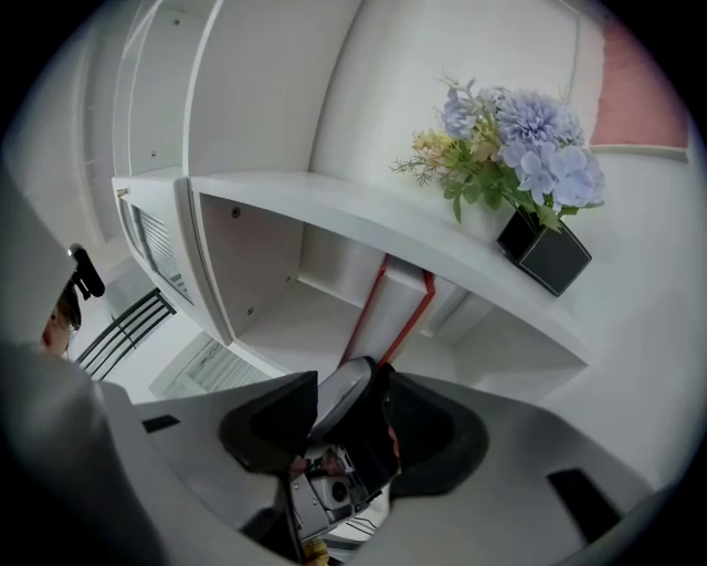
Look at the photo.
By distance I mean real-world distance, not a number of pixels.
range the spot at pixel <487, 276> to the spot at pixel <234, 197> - 18.1 cm
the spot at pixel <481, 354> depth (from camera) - 30.9 cm
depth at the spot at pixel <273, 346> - 27.7 cm
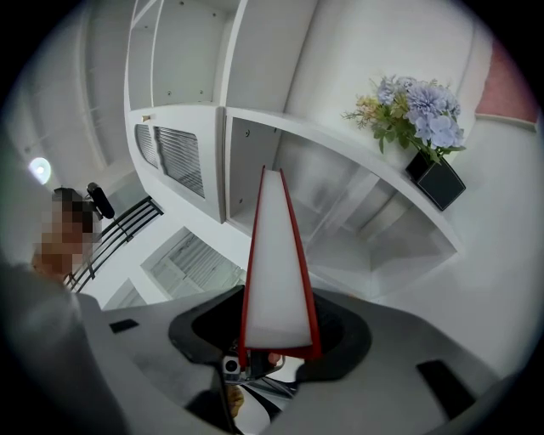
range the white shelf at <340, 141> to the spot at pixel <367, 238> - 44.4 cm
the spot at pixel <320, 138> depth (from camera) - 14.3 cm
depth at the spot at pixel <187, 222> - 129.7 cm
